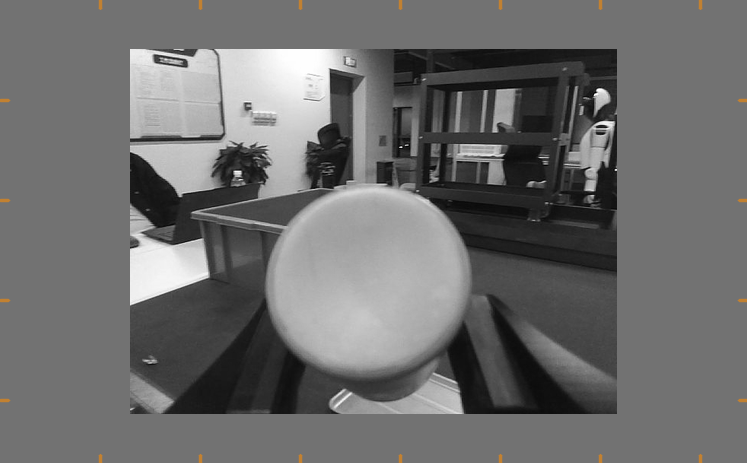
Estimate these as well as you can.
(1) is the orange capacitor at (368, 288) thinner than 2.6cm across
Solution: no
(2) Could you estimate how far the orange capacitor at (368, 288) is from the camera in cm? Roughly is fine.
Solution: About 9cm.
